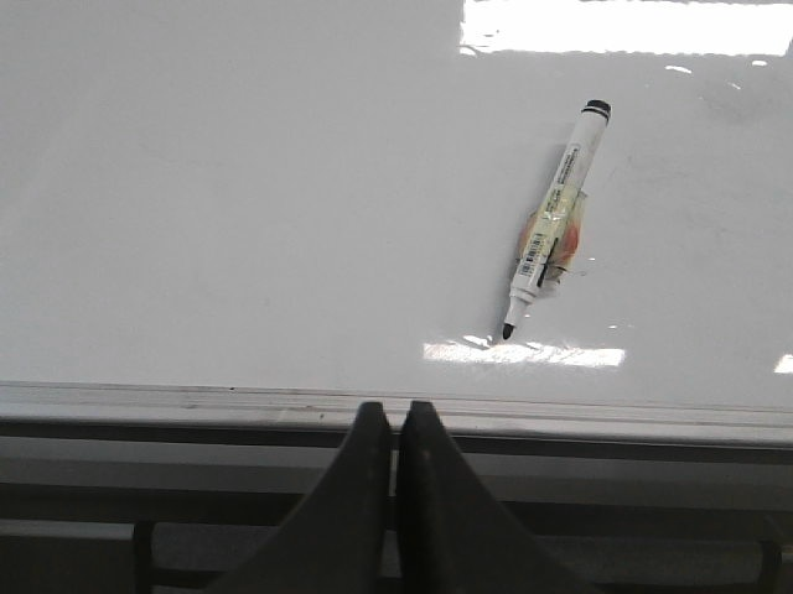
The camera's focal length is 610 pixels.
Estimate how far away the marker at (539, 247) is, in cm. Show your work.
Physical size ≈ 13.1 cm
Endpoints: (503, 329), (604, 103)
Size in the image = √((604 − 503)² + (329 − 103)²) = 248 px
Distance from the camera = focal length × physical size ÷ size in the image = 610 × 13.1 ÷ 248 = 32.2 cm
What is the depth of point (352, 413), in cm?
31.6
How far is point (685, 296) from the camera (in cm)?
33.3
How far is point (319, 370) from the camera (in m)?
0.320
